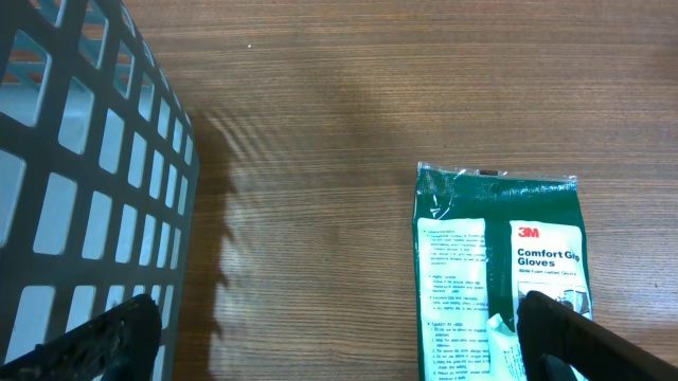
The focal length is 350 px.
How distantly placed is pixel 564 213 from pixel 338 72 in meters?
0.229

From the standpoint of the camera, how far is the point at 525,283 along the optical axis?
0.256m

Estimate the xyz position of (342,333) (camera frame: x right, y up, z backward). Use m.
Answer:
(0.002, -0.108, -0.260)

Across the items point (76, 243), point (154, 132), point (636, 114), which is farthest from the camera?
point (636, 114)

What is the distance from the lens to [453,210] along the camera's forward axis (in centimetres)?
27.5

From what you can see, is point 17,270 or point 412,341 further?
point 412,341

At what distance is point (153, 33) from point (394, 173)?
27.4 cm

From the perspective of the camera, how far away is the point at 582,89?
317 millimetres

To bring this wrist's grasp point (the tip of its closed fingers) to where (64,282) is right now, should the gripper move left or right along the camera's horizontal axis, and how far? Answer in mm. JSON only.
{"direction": "left", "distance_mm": 99}

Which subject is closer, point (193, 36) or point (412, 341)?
point (412, 341)

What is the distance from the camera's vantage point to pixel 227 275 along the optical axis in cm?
27.2

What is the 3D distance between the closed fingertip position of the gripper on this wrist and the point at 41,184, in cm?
10.5

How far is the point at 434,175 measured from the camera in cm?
29.0

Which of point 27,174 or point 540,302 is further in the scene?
point 27,174

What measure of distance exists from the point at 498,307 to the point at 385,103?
0.193 metres

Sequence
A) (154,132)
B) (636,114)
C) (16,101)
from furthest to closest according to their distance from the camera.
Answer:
1. (636,114)
2. (16,101)
3. (154,132)

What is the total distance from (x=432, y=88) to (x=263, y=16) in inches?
7.17

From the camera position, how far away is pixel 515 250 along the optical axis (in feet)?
0.860

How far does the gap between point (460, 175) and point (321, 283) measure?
0.479 feet

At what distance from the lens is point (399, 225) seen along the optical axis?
0.927 ft

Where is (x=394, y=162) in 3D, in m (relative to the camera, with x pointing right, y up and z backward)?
(0.047, 0.025, -0.298)

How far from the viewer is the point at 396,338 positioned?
0.259 meters

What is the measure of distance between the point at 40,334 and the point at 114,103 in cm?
9.6

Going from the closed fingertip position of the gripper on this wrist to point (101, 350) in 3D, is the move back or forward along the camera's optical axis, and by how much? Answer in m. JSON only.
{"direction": "back", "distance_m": 0.027}

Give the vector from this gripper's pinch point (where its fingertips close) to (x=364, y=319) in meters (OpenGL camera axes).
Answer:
(0.020, -0.064, -0.168)

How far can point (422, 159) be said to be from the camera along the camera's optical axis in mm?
299

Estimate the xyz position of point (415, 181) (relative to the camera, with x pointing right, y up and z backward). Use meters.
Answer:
(0.064, 0.008, -0.293)
